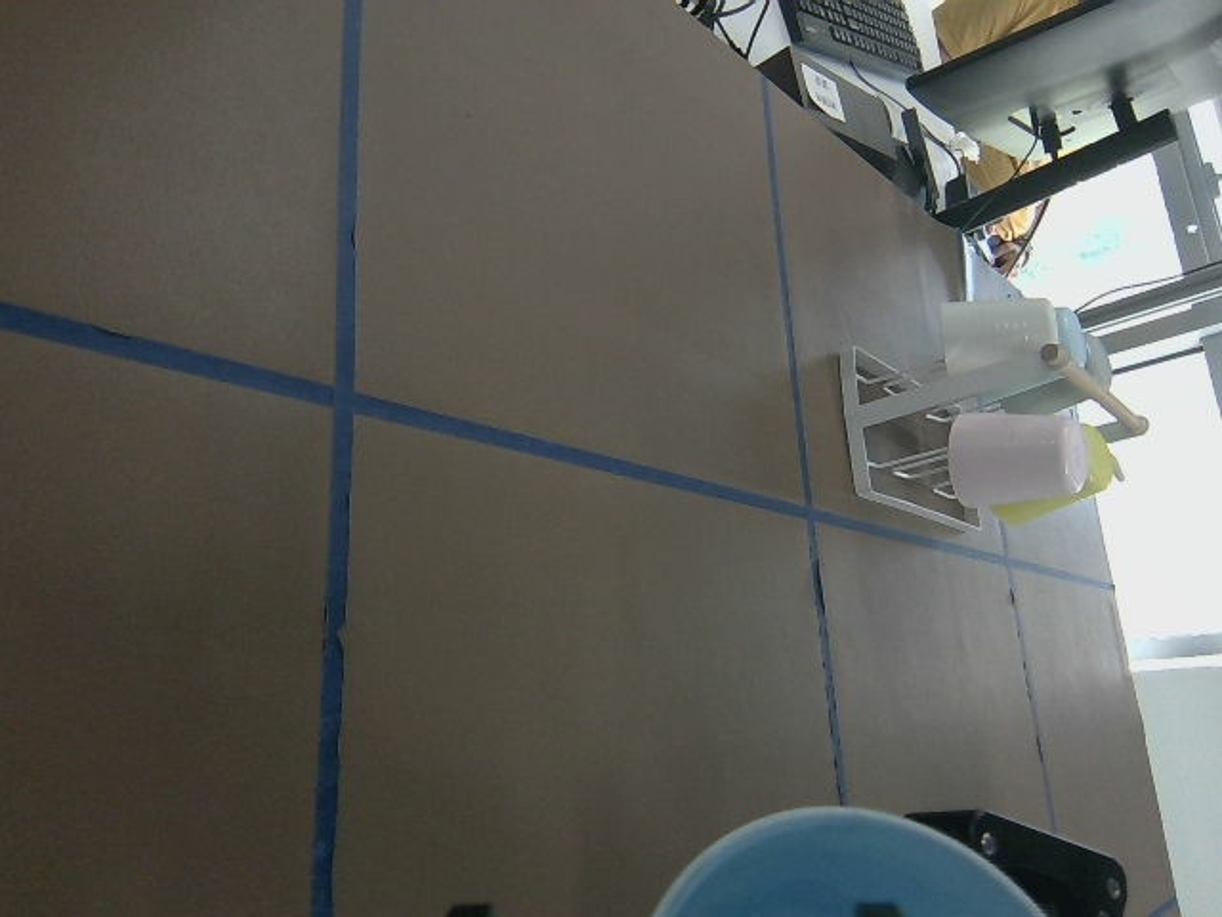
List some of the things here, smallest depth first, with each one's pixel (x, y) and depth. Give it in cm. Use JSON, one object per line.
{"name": "white cup", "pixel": [995, 459], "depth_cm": 67.2}
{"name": "white cup", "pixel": [976, 333], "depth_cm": 70.6}
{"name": "yellow cup", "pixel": [1104, 469], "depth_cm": 70.9}
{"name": "white dish rack", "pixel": [898, 425], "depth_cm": 82.9}
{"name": "black computer monitor", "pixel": [1070, 67], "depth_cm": 97.5}

